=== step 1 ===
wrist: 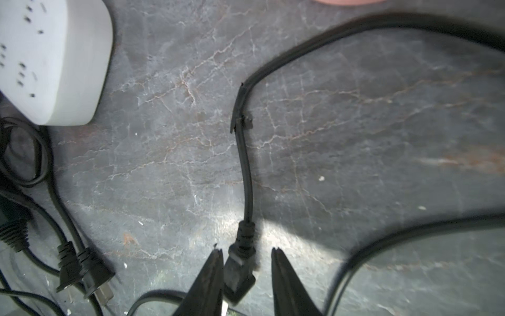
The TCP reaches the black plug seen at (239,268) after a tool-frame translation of five millimetres to the left, thirteen millimetres down and three millimetres forward.
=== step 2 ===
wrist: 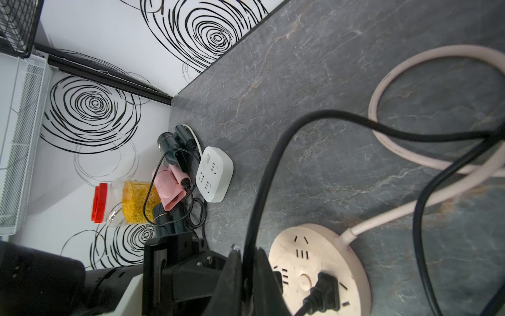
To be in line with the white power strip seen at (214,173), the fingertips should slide seventy millimetres to the left.
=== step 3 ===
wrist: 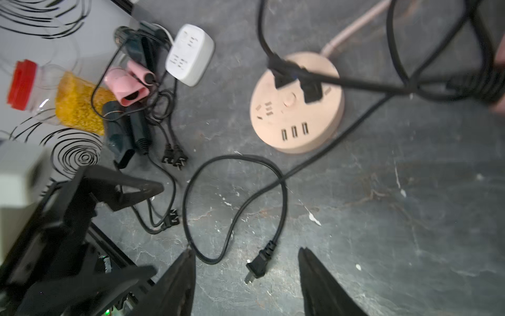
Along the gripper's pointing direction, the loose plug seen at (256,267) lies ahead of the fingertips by sixty-eight millimetres.
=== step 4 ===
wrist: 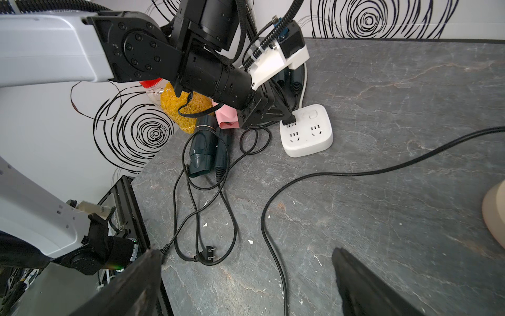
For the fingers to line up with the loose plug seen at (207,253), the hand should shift seventy-nine millimetres to the left.
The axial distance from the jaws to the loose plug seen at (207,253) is one hundred sixty-eight millimetres.
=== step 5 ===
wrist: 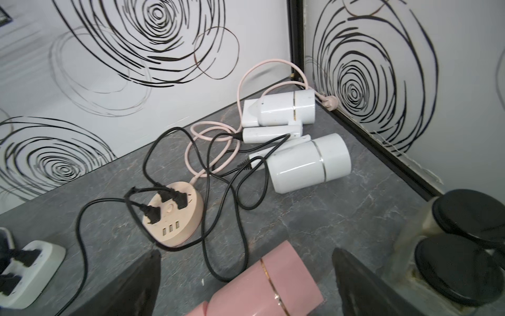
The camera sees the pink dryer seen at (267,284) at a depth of one hundred eighty-four millimetres.
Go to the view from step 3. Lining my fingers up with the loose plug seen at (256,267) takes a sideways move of ten millimetres to the right.
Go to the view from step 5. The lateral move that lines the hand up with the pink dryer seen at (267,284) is twenty-one millimetres to the right.
